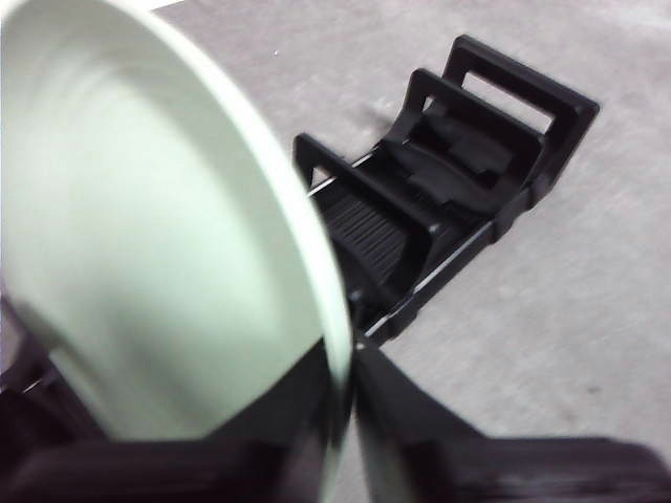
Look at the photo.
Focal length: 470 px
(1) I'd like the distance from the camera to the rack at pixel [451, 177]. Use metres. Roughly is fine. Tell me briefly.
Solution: The rack at pixel [451, 177] sits 0.35 metres from the camera.
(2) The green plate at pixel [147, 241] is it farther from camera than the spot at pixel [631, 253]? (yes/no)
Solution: No.
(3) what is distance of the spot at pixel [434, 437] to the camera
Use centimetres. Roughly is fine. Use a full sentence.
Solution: In this image, the depth of the spot at pixel [434, 437] is roughly 8 centimetres.
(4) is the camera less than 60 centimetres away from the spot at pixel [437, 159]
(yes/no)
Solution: Yes.
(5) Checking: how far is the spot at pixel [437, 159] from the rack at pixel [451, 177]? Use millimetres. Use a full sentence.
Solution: As the crow flies, the spot at pixel [437, 159] to the rack at pixel [451, 177] is 19 millimetres.
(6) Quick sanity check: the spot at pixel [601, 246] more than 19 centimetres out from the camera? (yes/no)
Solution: Yes.
